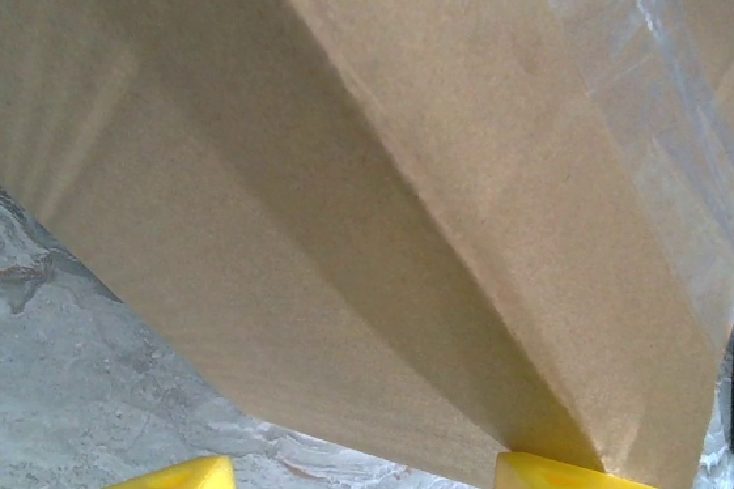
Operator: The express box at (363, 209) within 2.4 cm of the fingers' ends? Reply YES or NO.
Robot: NO.
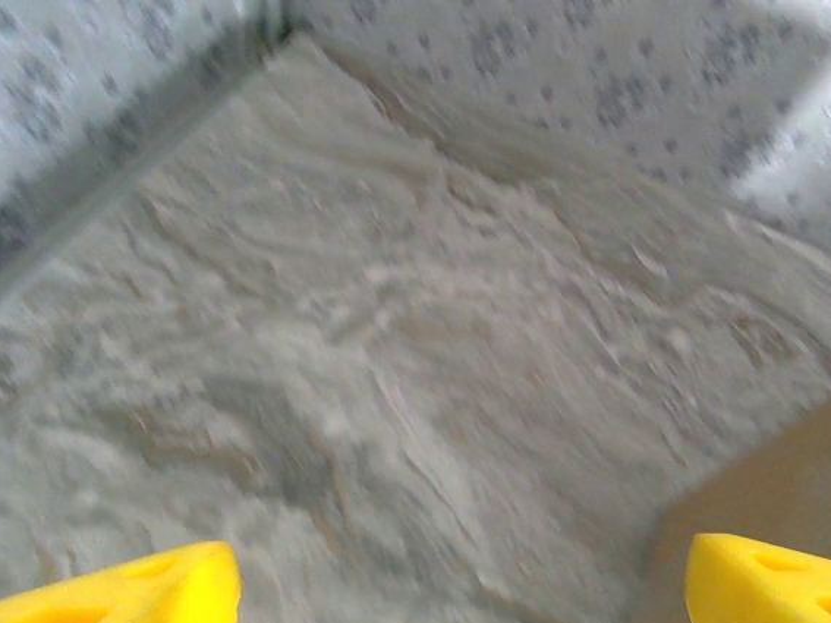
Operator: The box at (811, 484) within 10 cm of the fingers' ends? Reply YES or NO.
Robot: NO.
